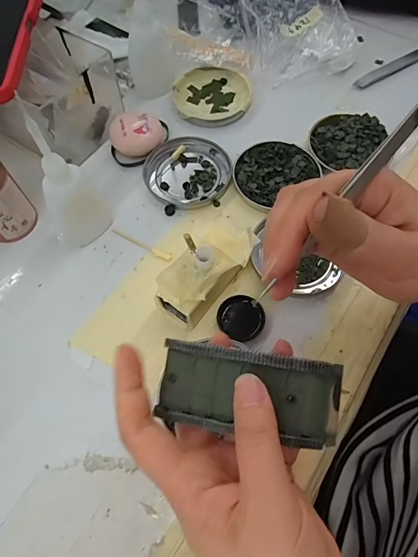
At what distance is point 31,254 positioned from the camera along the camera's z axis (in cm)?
31.6

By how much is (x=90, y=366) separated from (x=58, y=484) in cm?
7.8

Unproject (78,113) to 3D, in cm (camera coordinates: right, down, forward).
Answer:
(-11.7, -14.9, 34.1)

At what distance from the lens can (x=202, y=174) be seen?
344mm

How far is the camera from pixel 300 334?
280 millimetres

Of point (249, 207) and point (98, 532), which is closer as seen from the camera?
point (98, 532)

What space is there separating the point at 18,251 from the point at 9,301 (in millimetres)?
46

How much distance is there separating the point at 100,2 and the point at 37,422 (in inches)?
19.68

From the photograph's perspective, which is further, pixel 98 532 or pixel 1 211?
pixel 1 211

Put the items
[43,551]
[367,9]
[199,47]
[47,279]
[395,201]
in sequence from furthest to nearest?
[367,9]
[199,47]
[47,279]
[43,551]
[395,201]

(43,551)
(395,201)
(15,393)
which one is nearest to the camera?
(395,201)

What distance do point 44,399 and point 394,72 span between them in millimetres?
467

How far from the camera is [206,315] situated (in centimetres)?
28.9

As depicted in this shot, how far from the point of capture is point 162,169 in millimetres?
354

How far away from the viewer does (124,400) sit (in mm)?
186

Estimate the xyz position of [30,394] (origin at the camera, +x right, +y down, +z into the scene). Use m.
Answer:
(-0.127, 0.083, 0.265)

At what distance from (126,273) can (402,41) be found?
416 millimetres

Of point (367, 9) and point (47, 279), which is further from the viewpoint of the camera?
point (367, 9)

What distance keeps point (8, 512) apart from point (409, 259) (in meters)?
0.280

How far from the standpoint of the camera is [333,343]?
27.5 centimetres

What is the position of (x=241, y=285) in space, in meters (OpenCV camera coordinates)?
(0.026, 0.005, 0.296)

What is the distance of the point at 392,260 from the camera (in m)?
0.177

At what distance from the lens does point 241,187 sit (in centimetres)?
33.0
